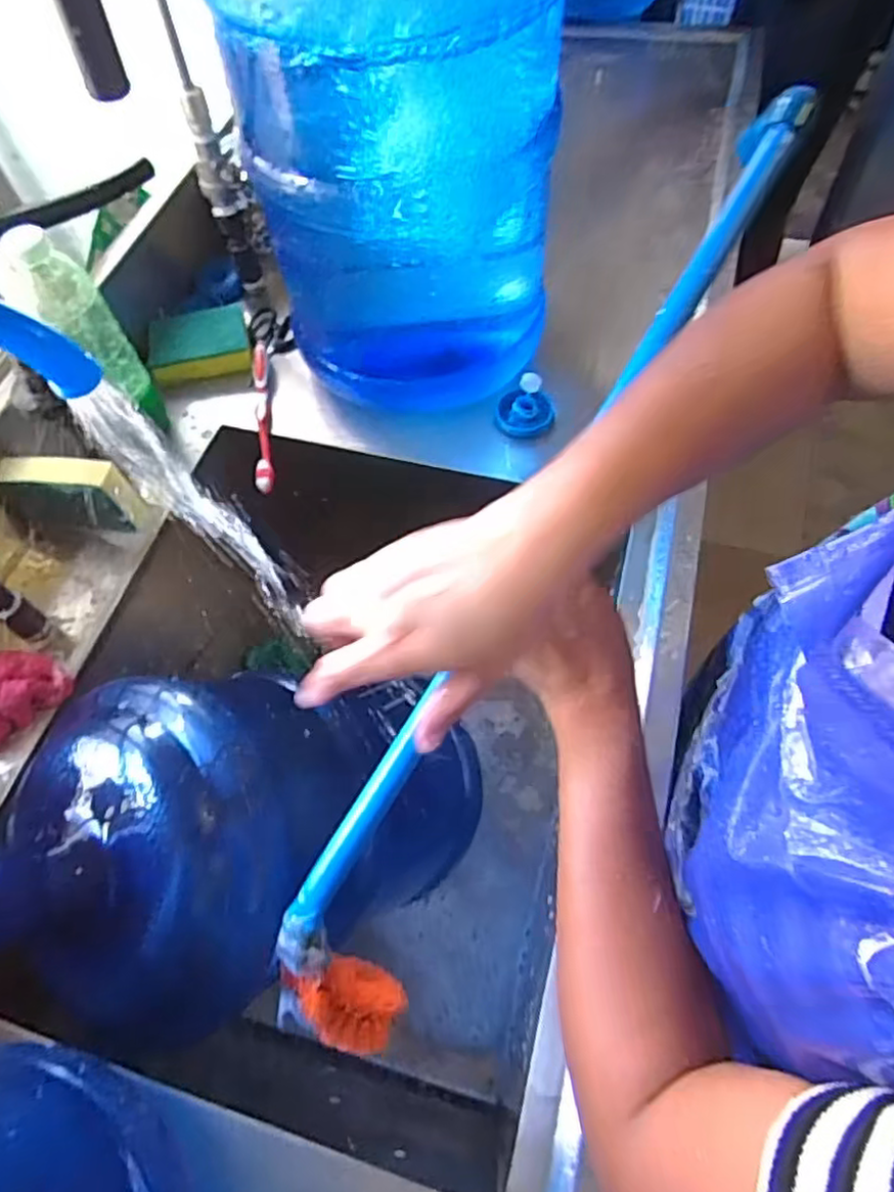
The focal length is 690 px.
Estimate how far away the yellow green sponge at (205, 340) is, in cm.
75.1
